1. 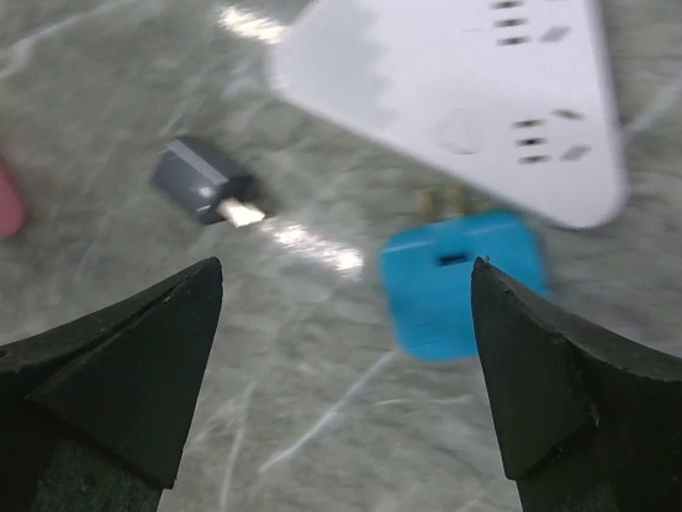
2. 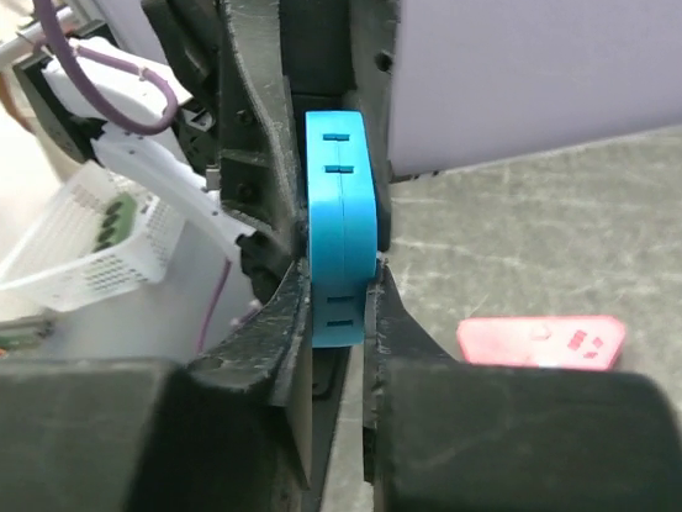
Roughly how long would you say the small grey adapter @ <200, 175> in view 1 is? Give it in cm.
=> 5.2 centimeters
